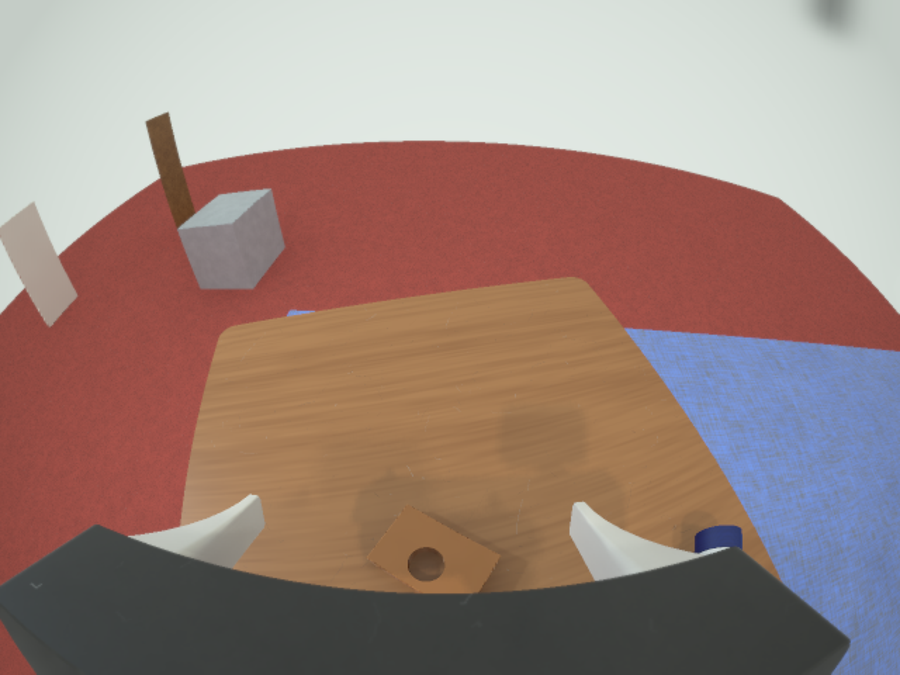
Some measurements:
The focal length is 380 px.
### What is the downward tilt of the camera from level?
43°.

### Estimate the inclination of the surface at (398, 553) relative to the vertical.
90°.

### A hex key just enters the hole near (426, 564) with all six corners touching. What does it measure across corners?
2.0 centimetres.

